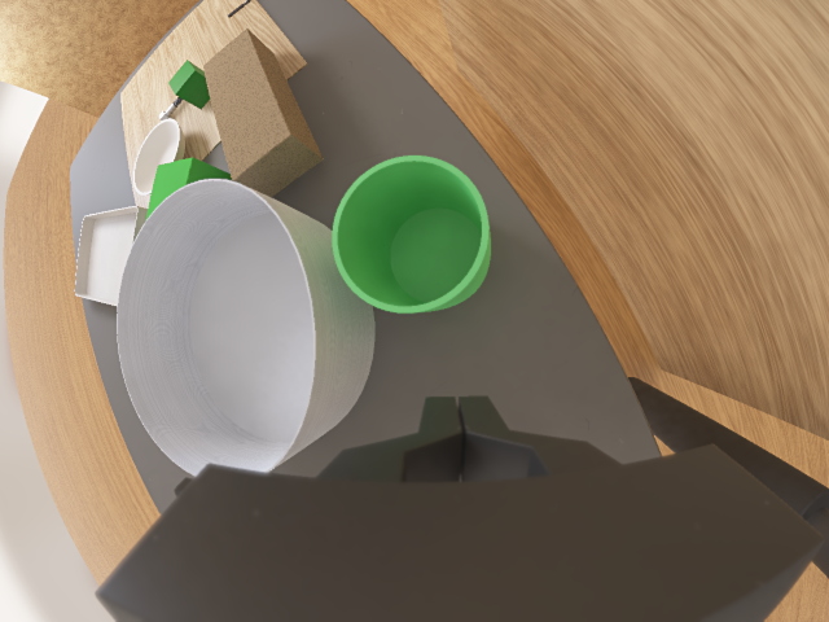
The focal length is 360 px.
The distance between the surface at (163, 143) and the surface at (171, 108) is 2.1 in.
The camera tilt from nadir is 14 deg.
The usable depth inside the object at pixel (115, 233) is 0.9 in.
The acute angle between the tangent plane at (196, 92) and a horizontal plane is 90 deg.
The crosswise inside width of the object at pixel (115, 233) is 4.9 in.
